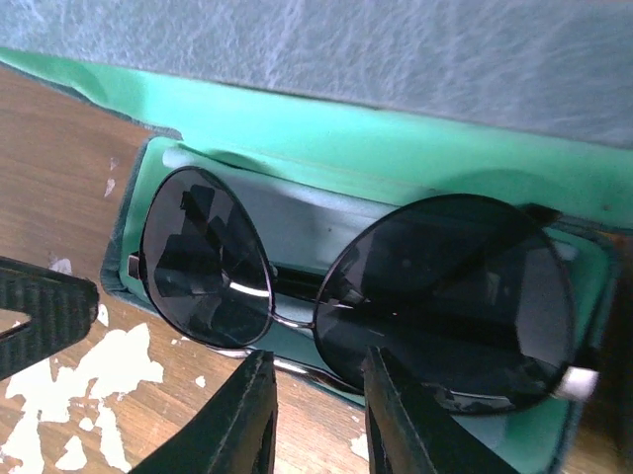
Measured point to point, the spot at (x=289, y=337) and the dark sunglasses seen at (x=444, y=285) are two inches apart.
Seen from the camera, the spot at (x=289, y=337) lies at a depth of five inches.
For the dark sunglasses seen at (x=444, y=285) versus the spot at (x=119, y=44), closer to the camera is the spot at (x=119, y=44).
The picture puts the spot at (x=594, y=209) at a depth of three inches.
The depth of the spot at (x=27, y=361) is four inches.
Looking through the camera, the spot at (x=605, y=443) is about four inches away.
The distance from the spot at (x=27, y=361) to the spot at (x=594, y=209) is six inches.
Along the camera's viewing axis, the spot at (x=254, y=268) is four inches out.
